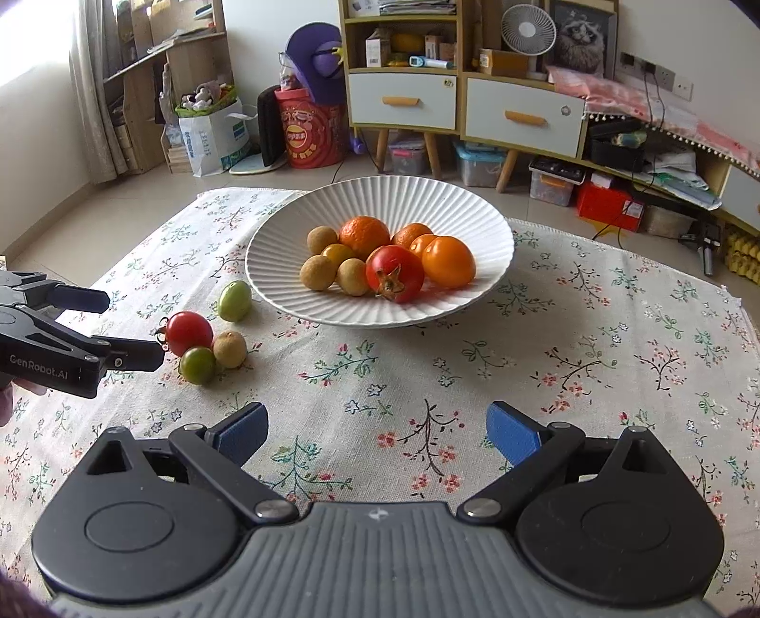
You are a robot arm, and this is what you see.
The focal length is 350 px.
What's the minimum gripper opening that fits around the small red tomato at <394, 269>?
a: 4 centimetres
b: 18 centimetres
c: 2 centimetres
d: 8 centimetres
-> a
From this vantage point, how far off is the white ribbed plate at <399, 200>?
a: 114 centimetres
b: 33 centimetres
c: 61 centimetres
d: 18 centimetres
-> b
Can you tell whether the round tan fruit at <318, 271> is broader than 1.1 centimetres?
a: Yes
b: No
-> a
